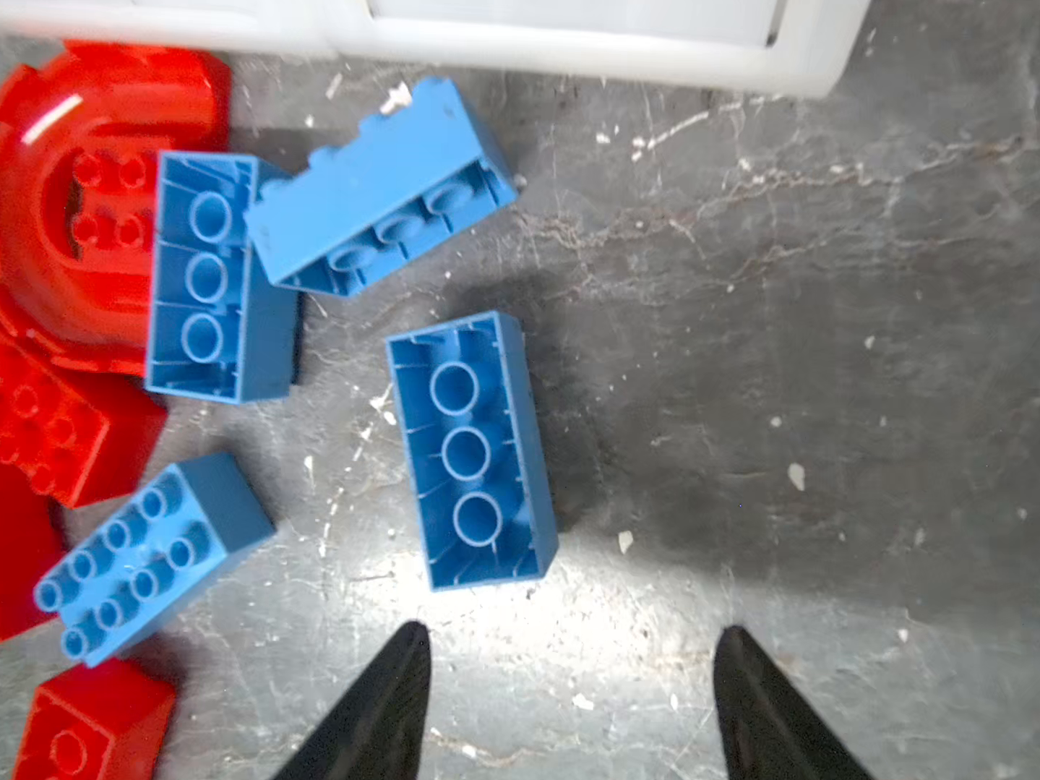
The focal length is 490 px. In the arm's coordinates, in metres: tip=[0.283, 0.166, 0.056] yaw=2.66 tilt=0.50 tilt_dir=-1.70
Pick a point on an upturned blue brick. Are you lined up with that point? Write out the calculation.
Upturned blue brick: pixel (473, 452)
Going straight down, the gripper lands at: (602, 552)
Offset right in the picture ≈ -0.032 m
Offset up in the picture ≈ 0.029 m
Picture right, in the arm's axes = (cos(yaw), sin(yaw)) = (cos(2.66), sin(2.66)) = (-0.886, 0.463)
Picture up, in the arm's axes = (-sin(yaw), cos(yaw)) = (-0.463, -0.886)
Move = offset right * picture right + offset up * picture up = -0.032 * (-0.886, 0.463) + 0.029 * (-0.463, -0.886) = (0.015, -0.041) m
New position = tip + move = (0.283, 0.166) + (0.015, -0.041) = (0.298, 0.125) m
Length of the move = sqrt(0.015^2 + (-0.041)^2) = 0.044 m
Lined up (within 0.02 m)? 0.044 >= 0.02, so no
